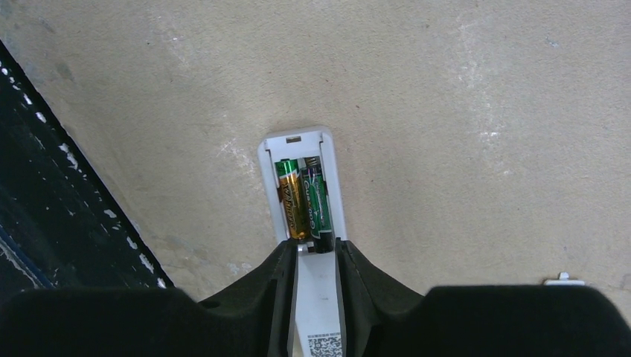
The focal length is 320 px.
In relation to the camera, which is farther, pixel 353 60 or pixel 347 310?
pixel 353 60

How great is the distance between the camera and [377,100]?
0.16m

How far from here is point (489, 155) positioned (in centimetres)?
17.0

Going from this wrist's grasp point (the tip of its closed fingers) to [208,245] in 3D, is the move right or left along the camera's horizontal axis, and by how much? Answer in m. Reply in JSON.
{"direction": "left", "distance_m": 0.064}

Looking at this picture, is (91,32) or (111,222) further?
(111,222)

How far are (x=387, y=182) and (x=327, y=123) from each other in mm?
46

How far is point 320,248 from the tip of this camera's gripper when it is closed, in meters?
0.01

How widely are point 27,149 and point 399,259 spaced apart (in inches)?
8.22

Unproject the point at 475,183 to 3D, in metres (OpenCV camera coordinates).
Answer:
(0.084, 0.000, 0.175)

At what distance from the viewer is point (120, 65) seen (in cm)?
15.4

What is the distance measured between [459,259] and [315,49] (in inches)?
5.62

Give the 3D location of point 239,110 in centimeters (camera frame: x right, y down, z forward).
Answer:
(-4.1, -3.6, 16.2)

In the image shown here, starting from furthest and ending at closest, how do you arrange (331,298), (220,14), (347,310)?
(331,298) → (220,14) → (347,310)

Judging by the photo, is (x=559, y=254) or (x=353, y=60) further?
(x=559, y=254)

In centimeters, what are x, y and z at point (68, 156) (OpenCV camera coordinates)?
(-13.2, -1.4, 16.6)

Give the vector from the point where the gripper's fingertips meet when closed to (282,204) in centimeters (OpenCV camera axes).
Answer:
(-1.7, -1.6, 0.8)

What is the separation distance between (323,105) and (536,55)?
0.10m

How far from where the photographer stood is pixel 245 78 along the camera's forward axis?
156 millimetres

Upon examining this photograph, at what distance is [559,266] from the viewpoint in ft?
0.64

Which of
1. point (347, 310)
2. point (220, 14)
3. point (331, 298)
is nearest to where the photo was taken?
point (347, 310)

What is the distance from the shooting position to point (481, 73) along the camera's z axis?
156 millimetres

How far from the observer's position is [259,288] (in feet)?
0.28

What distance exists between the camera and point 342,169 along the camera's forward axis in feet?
0.56

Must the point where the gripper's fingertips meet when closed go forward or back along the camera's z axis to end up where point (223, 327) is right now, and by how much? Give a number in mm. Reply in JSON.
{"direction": "back", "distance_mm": 103}

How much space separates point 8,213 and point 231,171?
4.92 inches

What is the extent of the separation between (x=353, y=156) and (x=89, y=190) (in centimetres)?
14.3

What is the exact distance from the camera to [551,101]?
16.1cm
